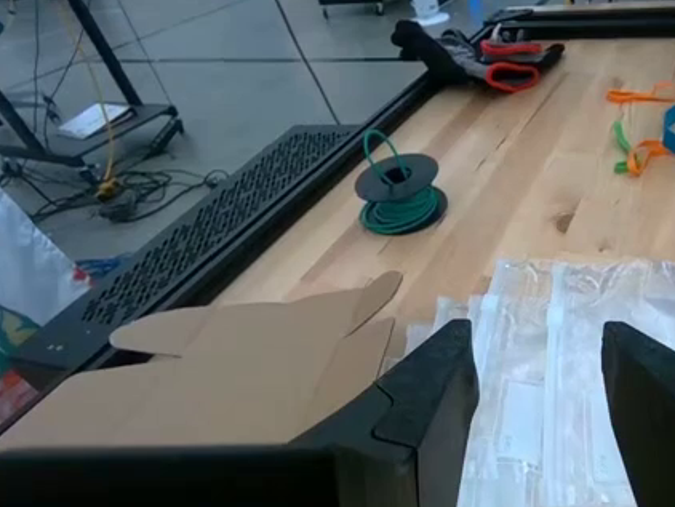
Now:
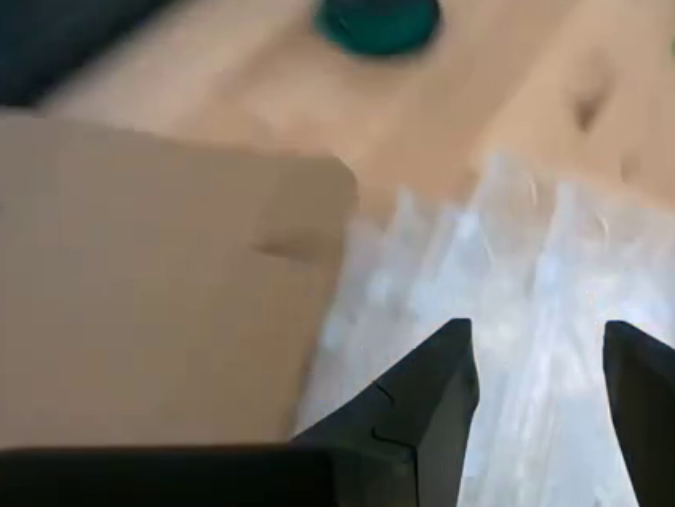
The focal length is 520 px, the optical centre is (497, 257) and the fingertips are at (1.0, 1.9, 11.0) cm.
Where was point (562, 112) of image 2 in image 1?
[544, 228]
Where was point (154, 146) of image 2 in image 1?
[273, 307]
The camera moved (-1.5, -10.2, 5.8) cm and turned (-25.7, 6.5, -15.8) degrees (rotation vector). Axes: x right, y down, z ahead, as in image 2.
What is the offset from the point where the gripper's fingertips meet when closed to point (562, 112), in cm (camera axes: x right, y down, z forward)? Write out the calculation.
In image 1: (544, 228)
Lens distortion: small
With the camera's turn undone = (544, 228) rotated by (25.7, -6.5, 15.8) degrees = (529, -18)
Parallax in y = -18 - 112 = -130 px
Pixels from centre = -18 - 257 = -275 px
Depth = (focal length × move down - pixels from centre × move ahead) / parallax = (520 × (-10.2) - (-275) × 5.8) / (-130) = (-5304 - (-1595)) / (-130) = -3709 / (-130) = 28.5 cm
Right of the camera = (x - centre x) × depth / focal length = (562 - 497) × 28.5 / 520 = 3.6 cm
Down from the camera = (y - centre y) × depth / focal length = (112 - 257) × 28.5 / 520 = -7.9 cm
From the fingertips = (right, down, depth) - fingertips = (3.6, -7.9, 28.5) - (1.0, 1.9, 11.0) = (2.6, -9.8, 17.5) cm
Between the fingers? no
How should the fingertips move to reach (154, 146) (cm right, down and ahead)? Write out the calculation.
In image 1: (273, 307)
Lens distortion: small
With the camera's turn undone = (273, 307) rotated by (25.7, -6.5, 15.8) degrees = (203, -21)
Parallax in y = -21 - 146 = -167 px
Pixels from centre = -21 - 257 = -278 px
Depth = (focal length × move down - pixels from centre × move ahead) / parallax = (520 × (-10.2) - (-278) × 5.8) / (-167) = (-5304 - (-1612.4)) / (-167) = -3691.6 / (-167) = 22.1 cm
Right of the camera ≈ -14.8 cm
Down from the camera ≈ -4.8 cm
From the fingertips = (right, down, depth) - fingertips = (-14.8, -4.8, 22.1) - (1.0, 1.9, 11.0) = (-15.8, -6.7, 11.1) cm
Between the fingers? no
